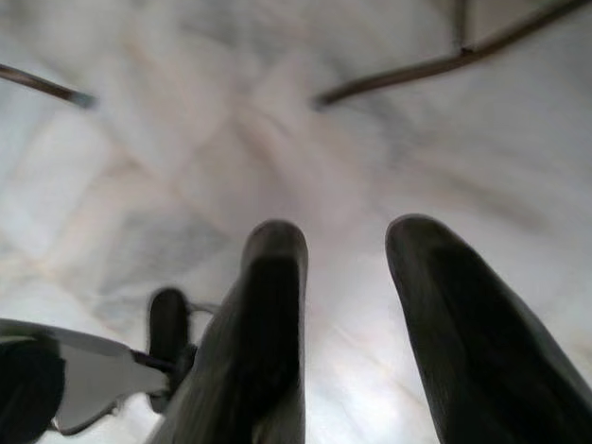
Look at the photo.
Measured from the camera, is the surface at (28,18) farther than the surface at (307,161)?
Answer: Yes.
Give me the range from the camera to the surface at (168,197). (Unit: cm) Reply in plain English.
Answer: The surface at (168,197) appears at a camera distance of 66.3 centimetres.
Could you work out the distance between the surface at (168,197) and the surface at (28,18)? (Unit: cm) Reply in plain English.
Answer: The surface at (168,197) and the surface at (28,18) are 57.3 centimetres apart.
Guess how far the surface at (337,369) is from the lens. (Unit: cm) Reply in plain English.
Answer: The depth of the surface at (337,369) is 61.7 centimetres.
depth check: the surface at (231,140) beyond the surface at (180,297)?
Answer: Yes.
